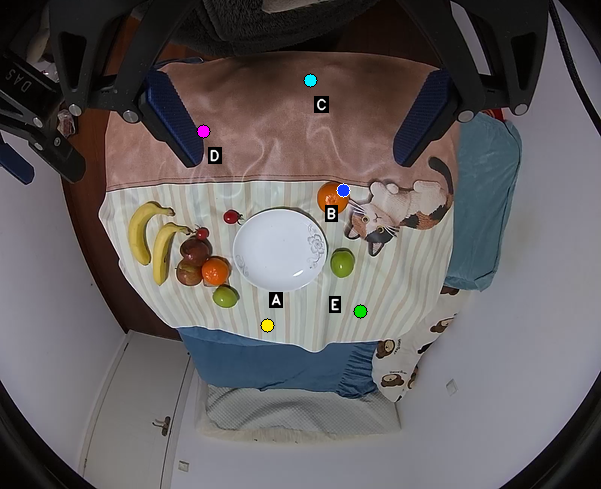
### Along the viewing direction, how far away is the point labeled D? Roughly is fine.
35 centimeters.

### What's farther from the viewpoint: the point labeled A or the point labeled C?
The point labeled A.

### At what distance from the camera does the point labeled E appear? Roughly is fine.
54 centimeters.

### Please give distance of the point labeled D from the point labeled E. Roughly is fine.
53 centimeters.

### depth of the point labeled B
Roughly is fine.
40 centimeters.

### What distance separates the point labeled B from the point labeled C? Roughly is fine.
20 centimeters.

